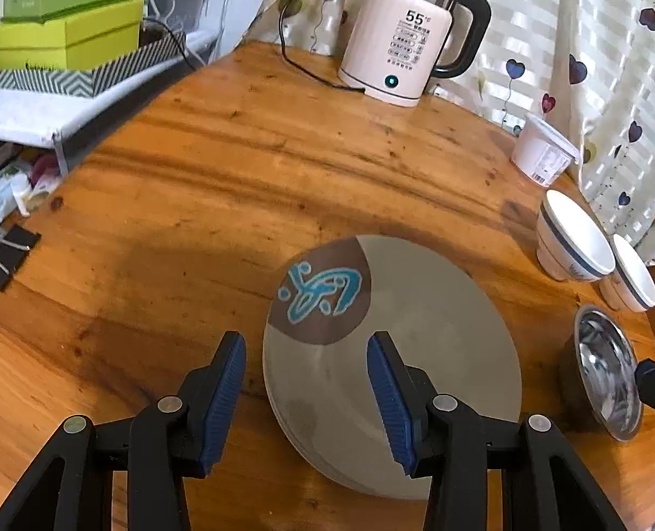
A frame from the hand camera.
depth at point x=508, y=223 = 338 mm
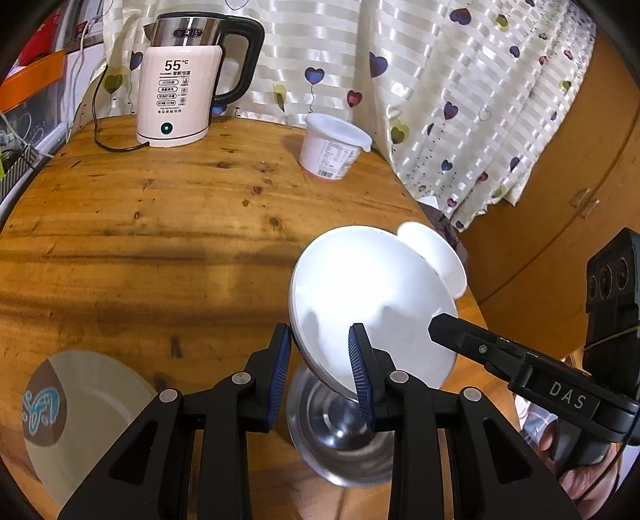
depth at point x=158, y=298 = 190 mm
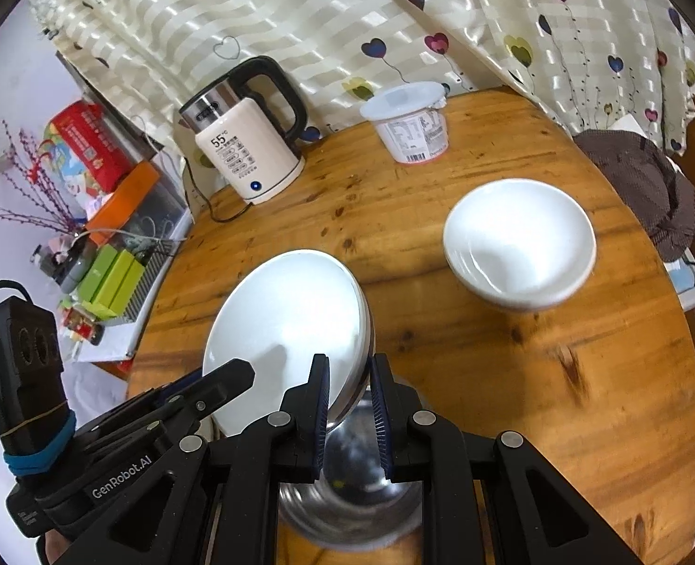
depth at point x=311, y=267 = 165 mm
